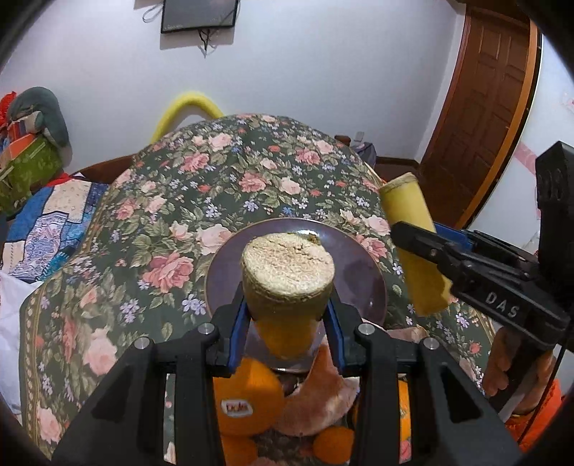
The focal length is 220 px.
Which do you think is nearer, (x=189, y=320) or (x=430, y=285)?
(x=430, y=285)

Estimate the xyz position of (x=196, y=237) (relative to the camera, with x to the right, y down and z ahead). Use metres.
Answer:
(-0.120, 0.008, 0.275)

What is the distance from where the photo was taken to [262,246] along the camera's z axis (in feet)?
0.306

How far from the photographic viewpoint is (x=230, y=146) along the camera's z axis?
430 mm

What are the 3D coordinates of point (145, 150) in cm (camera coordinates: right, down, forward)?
(-40.7, -23.0, 50.6)

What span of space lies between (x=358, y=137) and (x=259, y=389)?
1.845 meters

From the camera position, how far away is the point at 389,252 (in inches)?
11.37

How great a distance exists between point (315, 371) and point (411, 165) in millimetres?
2439

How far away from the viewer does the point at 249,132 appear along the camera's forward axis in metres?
0.477

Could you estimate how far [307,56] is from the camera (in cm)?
104.1

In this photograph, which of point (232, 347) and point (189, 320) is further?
point (189, 320)

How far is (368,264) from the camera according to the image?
0.828 ft

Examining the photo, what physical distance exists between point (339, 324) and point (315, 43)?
1.495 meters

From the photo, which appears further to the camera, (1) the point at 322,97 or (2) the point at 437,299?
(1) the point at 322,97

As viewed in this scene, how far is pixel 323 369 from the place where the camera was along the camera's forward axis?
0.140 m

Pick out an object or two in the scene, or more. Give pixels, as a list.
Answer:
- wooden door (481, 108)
- orange sleeve (545, 417)

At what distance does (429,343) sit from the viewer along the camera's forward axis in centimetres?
6.0

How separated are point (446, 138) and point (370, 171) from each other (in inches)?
71.31
